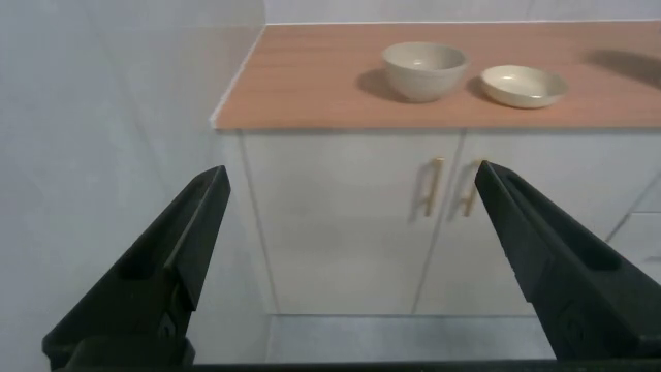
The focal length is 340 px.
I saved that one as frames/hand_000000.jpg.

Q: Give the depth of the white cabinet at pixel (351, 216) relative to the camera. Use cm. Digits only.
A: 71.5
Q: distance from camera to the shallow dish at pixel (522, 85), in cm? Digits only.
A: 64.2
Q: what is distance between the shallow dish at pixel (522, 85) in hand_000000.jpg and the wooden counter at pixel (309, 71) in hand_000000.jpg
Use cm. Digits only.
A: 41.9
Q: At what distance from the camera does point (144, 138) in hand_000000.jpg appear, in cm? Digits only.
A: 36.0
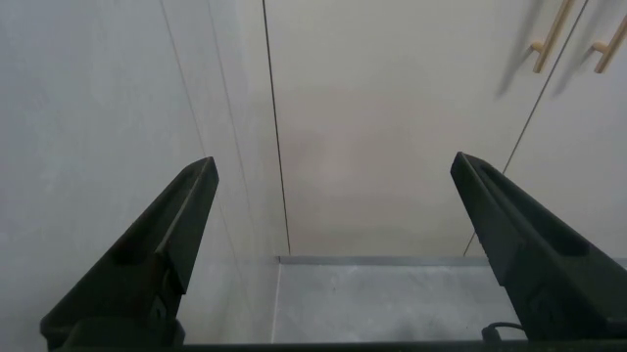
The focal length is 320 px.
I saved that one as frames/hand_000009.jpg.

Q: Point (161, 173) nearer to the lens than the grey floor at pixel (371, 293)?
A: yes
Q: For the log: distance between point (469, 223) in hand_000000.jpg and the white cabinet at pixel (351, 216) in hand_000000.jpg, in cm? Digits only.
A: 26.0
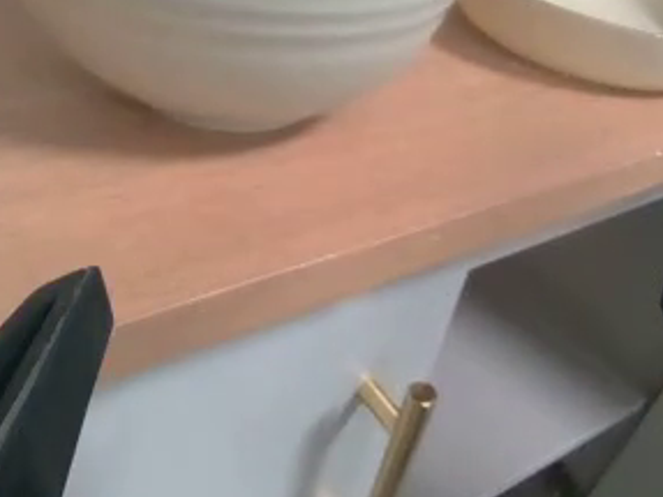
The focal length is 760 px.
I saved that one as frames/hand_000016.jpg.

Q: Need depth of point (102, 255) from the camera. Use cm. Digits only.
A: 16.9
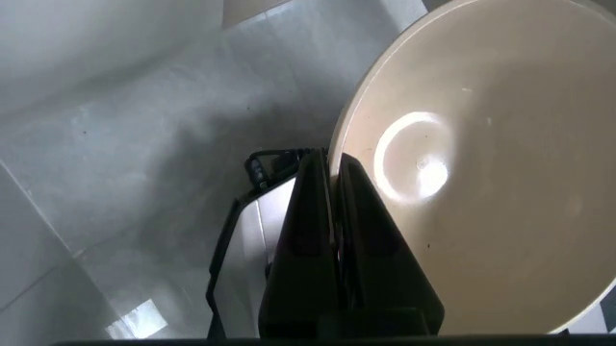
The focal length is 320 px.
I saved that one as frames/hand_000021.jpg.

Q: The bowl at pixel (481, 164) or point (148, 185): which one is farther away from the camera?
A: point (148, 185)
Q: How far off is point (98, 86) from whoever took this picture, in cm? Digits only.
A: 55.9
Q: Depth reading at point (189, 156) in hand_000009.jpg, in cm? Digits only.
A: 25.0
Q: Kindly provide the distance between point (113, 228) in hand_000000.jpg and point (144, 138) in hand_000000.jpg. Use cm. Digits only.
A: 10.3
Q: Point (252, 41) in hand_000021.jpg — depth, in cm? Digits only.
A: 61.8
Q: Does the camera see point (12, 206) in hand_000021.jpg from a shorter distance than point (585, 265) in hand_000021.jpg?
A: no
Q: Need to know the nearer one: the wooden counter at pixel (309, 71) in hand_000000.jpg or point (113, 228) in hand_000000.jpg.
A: point (113, 228) in hand_000000.jpg
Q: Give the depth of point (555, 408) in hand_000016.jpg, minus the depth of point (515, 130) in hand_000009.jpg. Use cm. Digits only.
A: 16.0
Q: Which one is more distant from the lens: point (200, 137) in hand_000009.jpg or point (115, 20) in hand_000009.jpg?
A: point (200, 137) in hand_000009.jpg
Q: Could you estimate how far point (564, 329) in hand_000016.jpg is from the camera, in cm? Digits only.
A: 74.4
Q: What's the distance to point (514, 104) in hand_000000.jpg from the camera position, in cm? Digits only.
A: 56.8
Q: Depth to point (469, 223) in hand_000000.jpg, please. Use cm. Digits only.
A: 73.4
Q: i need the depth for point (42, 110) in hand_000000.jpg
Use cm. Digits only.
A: 23.8
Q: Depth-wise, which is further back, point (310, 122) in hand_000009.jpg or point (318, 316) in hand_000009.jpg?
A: point (318, 316) in hand_000009.jpg
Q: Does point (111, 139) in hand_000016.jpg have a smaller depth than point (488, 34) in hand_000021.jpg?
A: no
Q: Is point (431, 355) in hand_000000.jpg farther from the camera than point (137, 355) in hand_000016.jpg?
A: yes
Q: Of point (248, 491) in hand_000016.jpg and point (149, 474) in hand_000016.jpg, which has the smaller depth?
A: point (149, 474) in hand_000016.jpg
